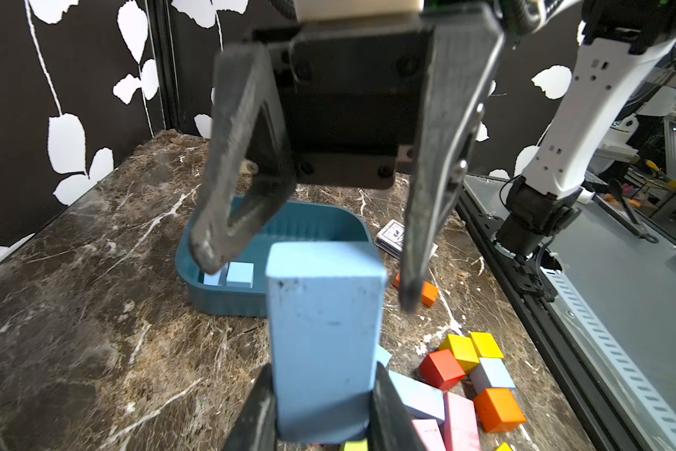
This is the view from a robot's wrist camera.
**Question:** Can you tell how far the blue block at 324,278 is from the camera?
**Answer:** The depth is 6.4cm.

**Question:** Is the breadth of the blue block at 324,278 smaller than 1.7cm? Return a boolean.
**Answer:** False

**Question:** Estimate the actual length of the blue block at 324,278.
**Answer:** around 5.8cm

